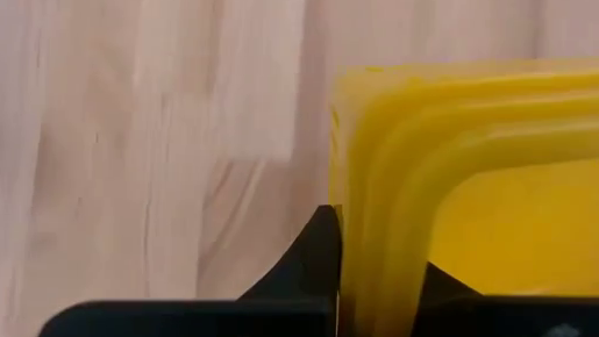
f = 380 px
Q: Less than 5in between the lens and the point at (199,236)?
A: nope
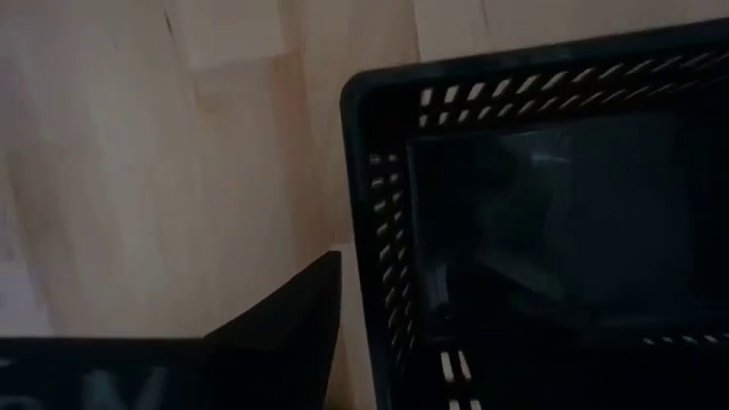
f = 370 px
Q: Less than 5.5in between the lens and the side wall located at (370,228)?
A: yep
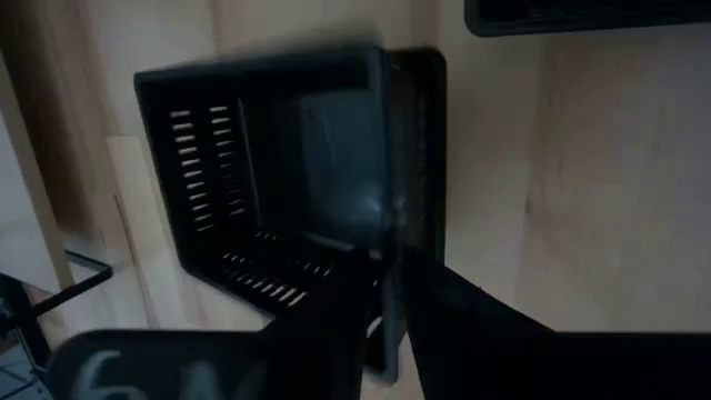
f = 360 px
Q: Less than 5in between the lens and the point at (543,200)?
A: nope
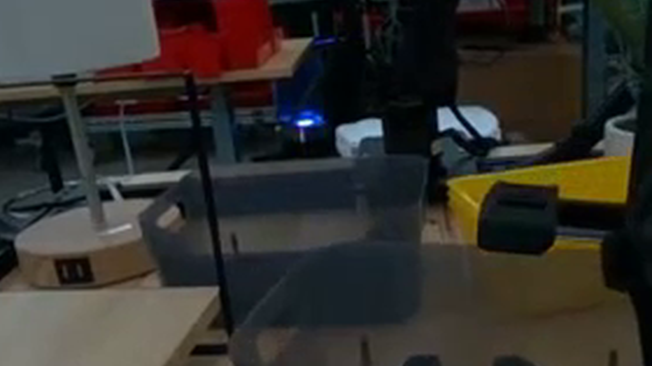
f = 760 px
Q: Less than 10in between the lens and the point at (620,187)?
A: nope
